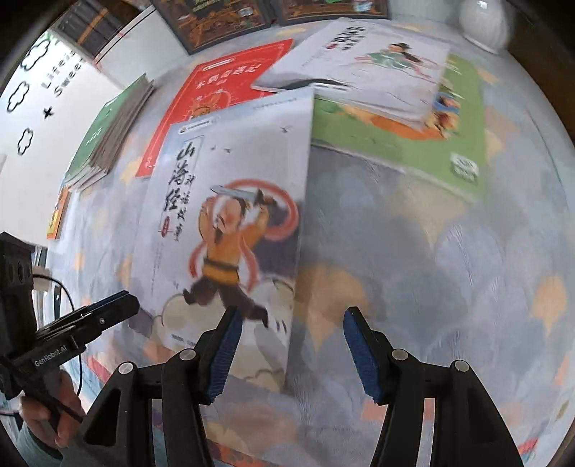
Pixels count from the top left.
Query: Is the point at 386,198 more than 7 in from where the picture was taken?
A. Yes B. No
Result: B.
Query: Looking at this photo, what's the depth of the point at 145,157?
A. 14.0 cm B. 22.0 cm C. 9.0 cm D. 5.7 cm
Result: B.
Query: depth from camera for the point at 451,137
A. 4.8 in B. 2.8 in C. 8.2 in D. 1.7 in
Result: A.
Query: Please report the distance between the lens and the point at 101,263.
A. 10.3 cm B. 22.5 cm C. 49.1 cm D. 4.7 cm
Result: B.
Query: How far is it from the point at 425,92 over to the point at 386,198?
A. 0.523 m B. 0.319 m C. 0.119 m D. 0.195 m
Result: C.
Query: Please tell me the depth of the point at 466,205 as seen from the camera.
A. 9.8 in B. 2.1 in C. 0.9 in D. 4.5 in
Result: D.
